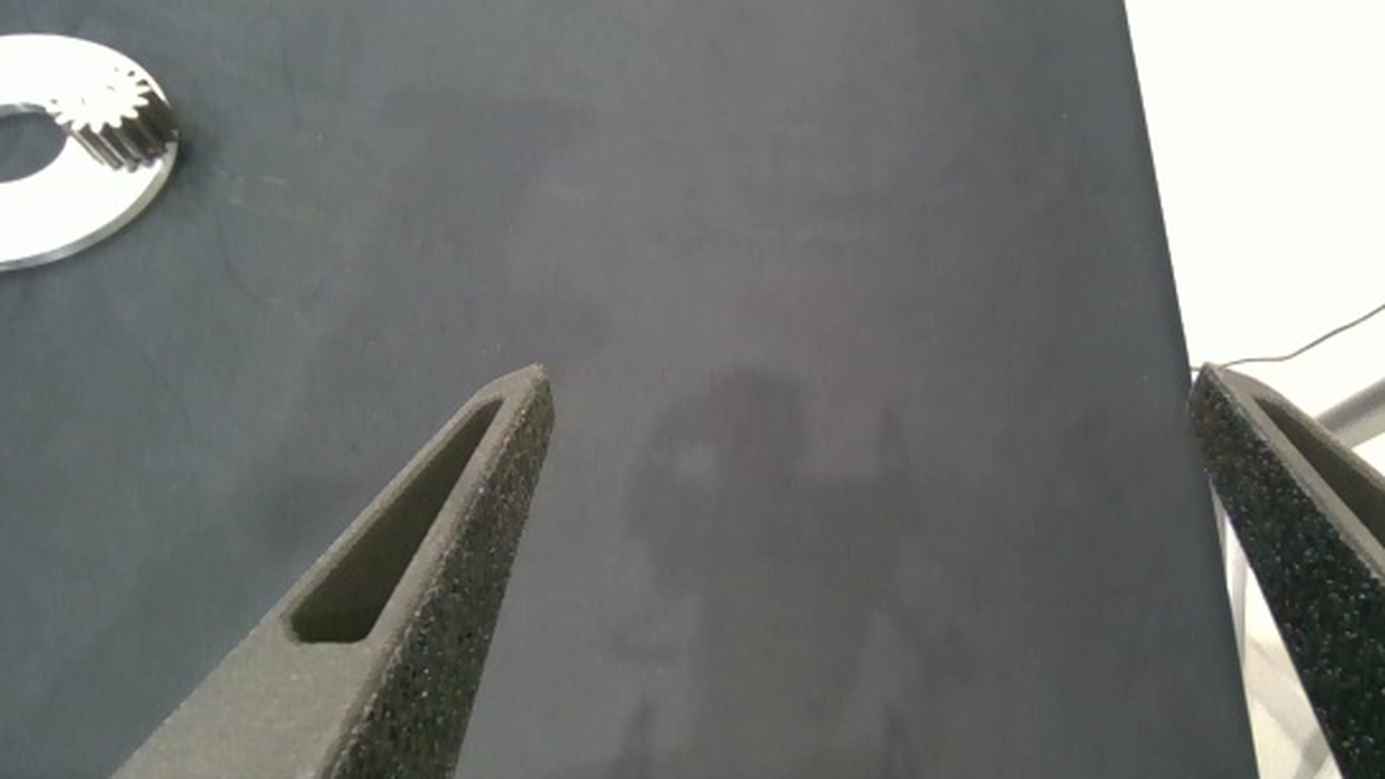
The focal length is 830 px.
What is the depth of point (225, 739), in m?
0.068
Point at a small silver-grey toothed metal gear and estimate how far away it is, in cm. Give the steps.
Pixel: (113, 113)
Edges: (87, 146), (148, 85)
Apparent span = √((148 - 87)² + (146 - 85)²) = 86 px
True span ≈ 4.0 cm
Distance from the camera = focal length × true span / apparent span = 830 × 4.0 / 86 = 38.6 cm
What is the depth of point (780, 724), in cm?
34.7
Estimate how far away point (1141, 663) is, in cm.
37.5
